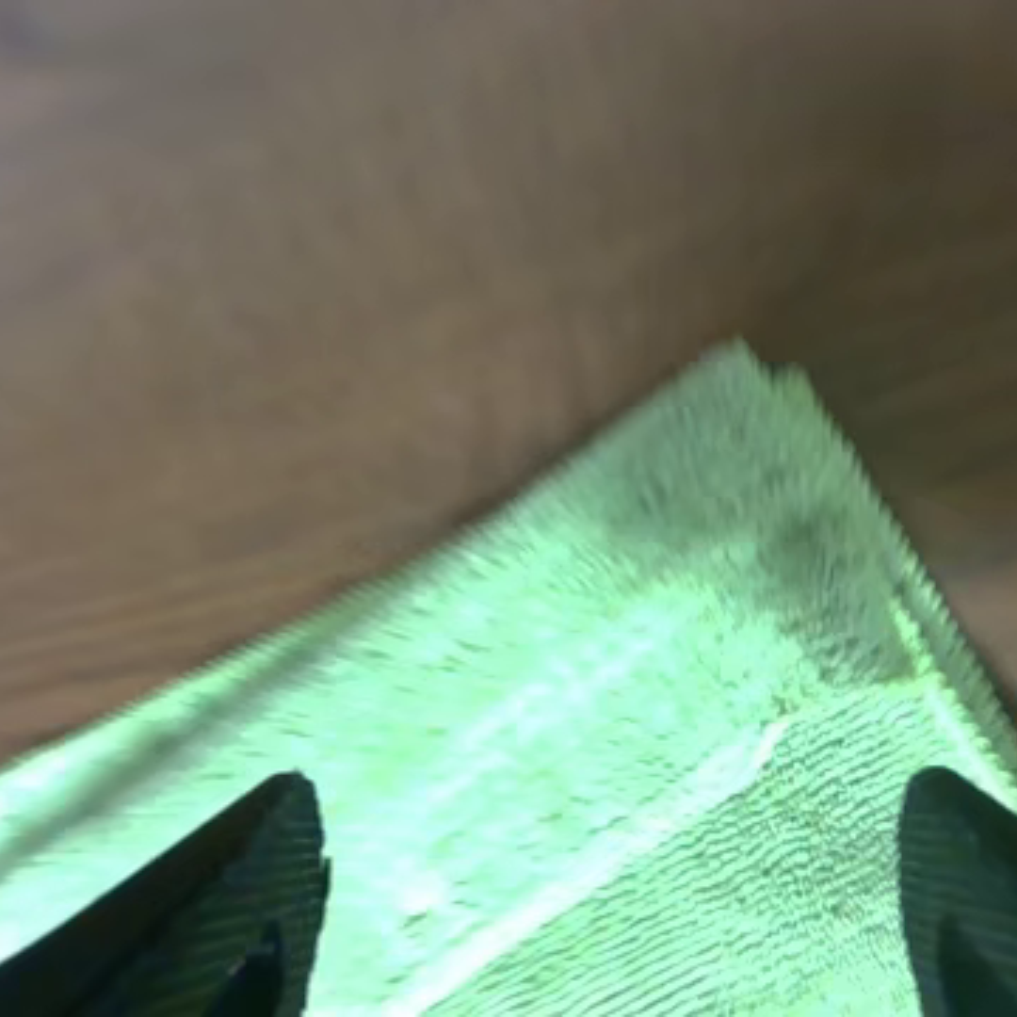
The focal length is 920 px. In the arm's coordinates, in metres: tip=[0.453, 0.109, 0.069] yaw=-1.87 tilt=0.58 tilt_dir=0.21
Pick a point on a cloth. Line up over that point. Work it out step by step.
Cloth: pixel (611, 718)
Where the gripper would land: (729, 725)
Offset right in the picture ≈ -0.022 m
Offset up in the picture ≈ 0.000 m
Picture right, in the arm's axes = (cos(yaw), sin(yaw)) = (cos(-1.87), sin(-1.87)) = (-0.295, -0.956)
Picture up, in the arm's axes = (-sin(yaw), cos(yaw)) = (0.956, -0.295)
Move = offset right * picture right + offset up * picture up = -0.022 * (-0.295, -0.956) + 0.000 * (0.956, -0.295) = (0.006, 0.021) m
Goal = tip + move = (0.453, 0.109) + (0.006, 0.021) = (0.459, 0.130) m
Length of the move = sqrt(0.006^2 + 0.021^2) = 0.022 m
Already lined up (within 0.02 m)? 0.022 >= 0.02, so no
